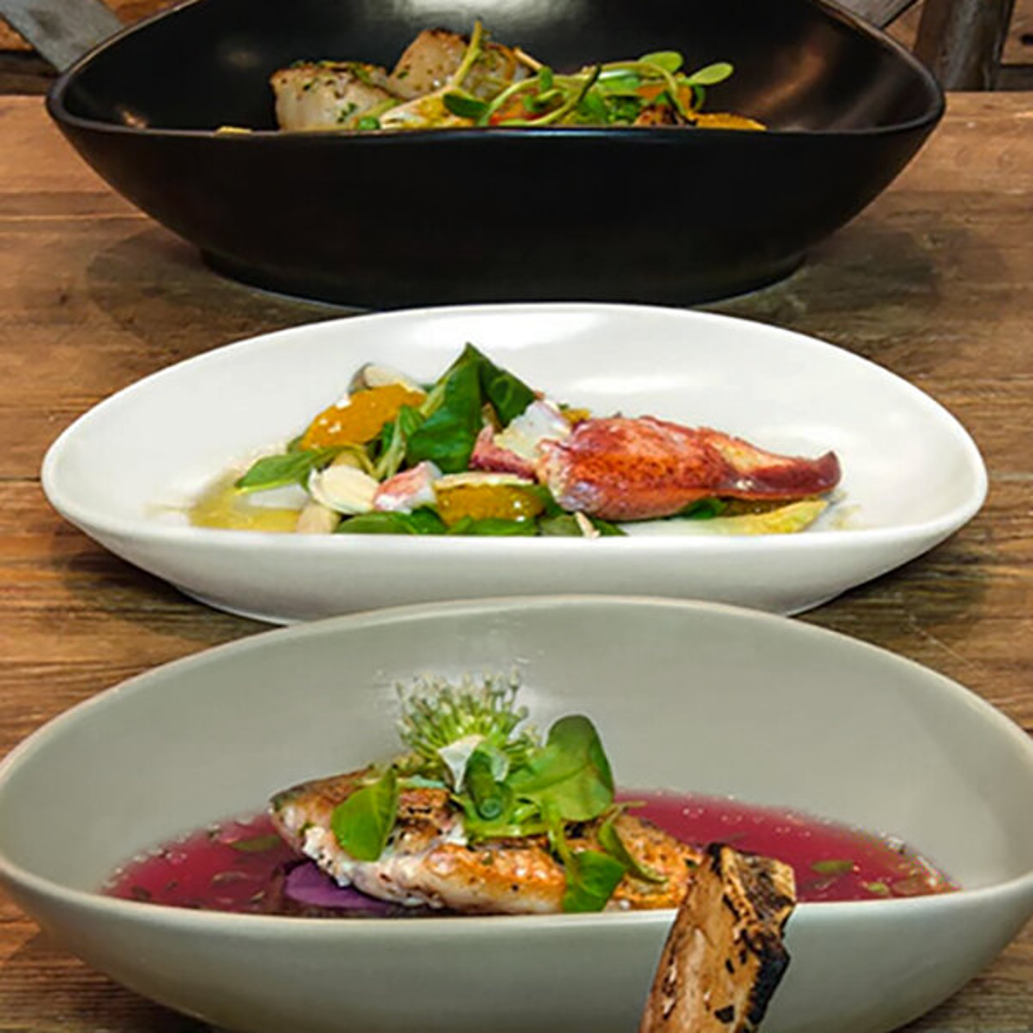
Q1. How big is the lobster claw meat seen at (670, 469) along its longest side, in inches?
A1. Roughly 4 inches at its longest.

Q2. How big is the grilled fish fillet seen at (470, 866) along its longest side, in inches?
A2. Roughly 4 inches at its longest.

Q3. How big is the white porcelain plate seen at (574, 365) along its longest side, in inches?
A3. Roughly 12 inches at its longest.

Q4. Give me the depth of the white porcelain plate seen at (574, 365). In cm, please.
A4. Its depth is about 99 centimeters.

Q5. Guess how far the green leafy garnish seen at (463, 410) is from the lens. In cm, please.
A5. Around 90 centimeters.

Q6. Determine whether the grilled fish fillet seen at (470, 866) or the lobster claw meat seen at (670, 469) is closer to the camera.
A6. the grilled fish fillet

